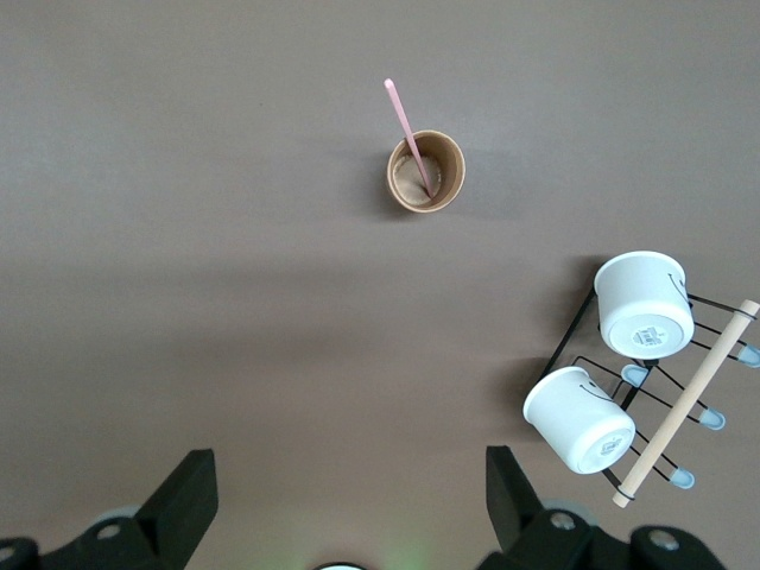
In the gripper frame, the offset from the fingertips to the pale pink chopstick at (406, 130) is 3.6 cm right, 17.7 cm up and 29.7 cm forward.
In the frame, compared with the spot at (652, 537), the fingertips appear higher.
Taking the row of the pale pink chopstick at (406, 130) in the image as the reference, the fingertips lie below it.
